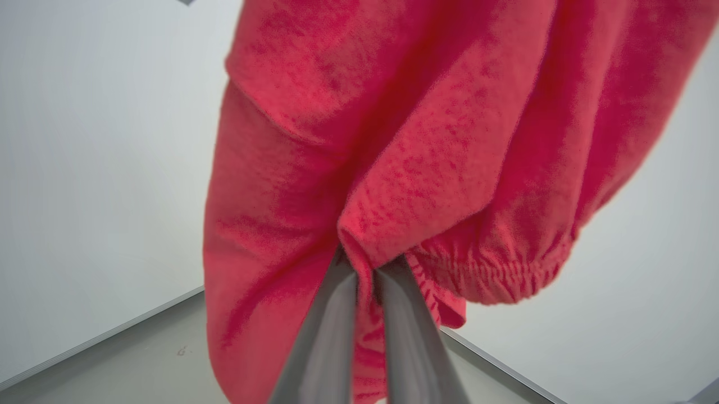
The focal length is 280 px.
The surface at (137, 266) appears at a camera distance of 0.509 meters.
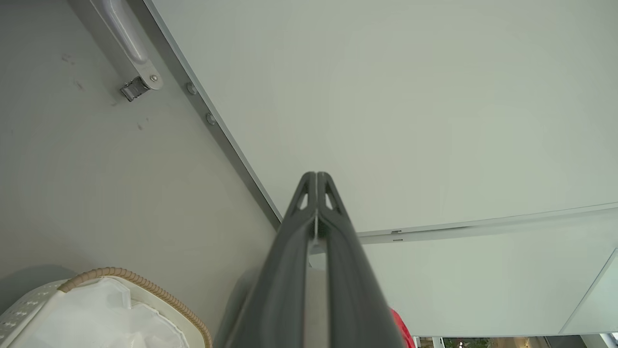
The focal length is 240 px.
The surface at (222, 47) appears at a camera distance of 0.553 meters.
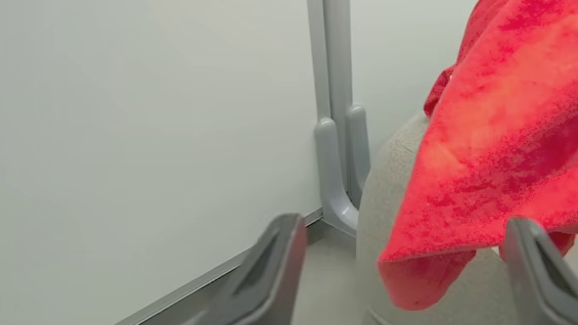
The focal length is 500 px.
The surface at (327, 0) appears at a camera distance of 0.743 meters.
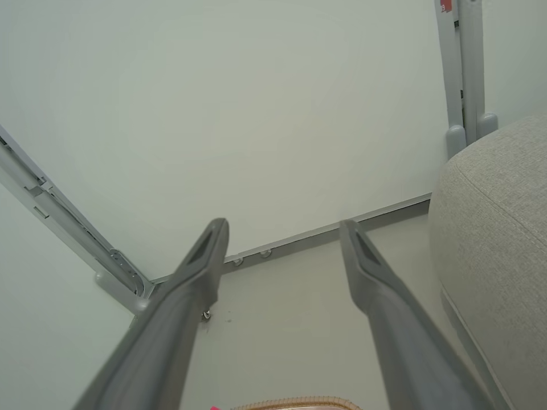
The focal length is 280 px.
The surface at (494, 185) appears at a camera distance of 0.301 meters.
